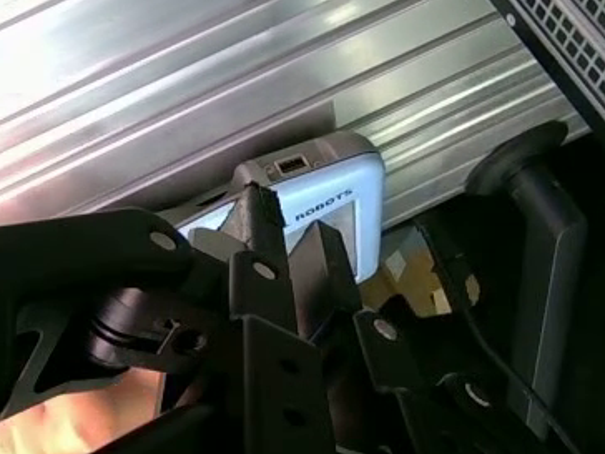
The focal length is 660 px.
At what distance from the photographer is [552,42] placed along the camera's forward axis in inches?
8.76

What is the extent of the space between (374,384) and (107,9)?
0.15m

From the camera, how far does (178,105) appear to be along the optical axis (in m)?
0.26

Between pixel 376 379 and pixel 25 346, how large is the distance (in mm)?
56

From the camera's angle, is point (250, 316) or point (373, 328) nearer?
point (250, 316)

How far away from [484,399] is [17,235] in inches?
3.33

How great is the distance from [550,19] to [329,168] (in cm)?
9.4

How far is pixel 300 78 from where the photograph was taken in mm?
277

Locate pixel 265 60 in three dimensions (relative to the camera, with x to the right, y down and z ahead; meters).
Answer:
(-0.015, -0.064, 0.261)

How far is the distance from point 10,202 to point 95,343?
183 millimetres

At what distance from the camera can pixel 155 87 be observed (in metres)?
0.25

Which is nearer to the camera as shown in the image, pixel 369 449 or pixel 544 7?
pixel 369 449

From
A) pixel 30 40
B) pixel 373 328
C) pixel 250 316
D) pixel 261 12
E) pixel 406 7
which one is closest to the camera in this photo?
pixel 250 316

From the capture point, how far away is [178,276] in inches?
4.33

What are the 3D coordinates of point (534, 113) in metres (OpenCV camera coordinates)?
(0.124, -0.060, 0.376)

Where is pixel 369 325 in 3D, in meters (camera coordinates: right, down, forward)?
(0.012, 0.018, 0.125)

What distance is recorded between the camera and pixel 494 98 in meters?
0.34

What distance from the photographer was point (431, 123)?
341 millimetres

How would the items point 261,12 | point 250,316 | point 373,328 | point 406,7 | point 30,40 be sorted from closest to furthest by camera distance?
point 250,316 < point 373,328 < point 30,40 < point 261,12 < point 406,7

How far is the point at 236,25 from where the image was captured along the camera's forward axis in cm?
23.8

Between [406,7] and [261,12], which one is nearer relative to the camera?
[261,12]

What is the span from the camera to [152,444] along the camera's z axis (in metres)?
0.08
